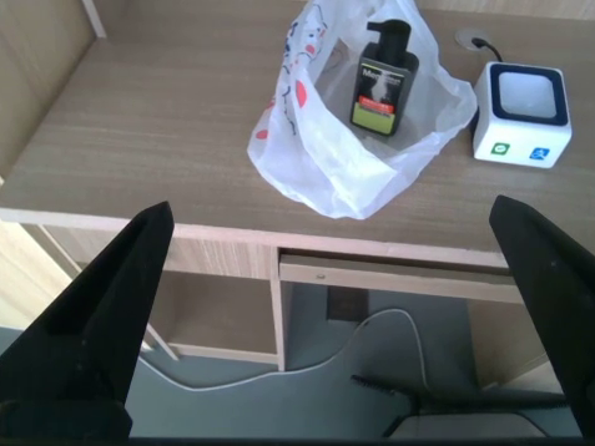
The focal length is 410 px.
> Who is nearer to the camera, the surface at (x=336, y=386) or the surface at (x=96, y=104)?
The surface at (x=96, y=104).
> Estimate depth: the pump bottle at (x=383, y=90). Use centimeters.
46.6cm.
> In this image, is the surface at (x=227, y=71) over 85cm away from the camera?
No.
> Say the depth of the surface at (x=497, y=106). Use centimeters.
47.0cm.
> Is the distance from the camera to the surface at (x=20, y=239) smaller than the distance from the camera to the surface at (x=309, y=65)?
No.
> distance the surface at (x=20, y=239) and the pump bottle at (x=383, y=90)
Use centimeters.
53.1cm.
